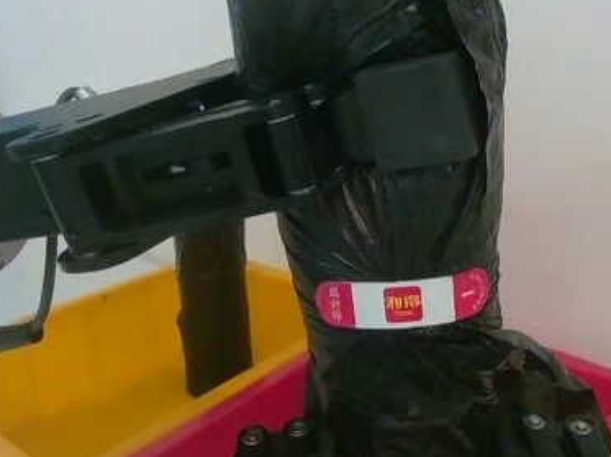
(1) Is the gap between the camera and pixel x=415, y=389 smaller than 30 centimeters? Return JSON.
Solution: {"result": true}
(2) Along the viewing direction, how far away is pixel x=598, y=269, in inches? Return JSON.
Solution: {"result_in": 17}
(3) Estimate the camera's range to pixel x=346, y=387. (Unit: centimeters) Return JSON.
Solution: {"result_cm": 14}
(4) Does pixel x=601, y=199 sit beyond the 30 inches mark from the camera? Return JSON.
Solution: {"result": false}
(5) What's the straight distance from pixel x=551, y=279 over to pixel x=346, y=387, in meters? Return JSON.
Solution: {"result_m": 0.34}
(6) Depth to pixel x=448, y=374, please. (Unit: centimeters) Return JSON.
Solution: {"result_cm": 14}
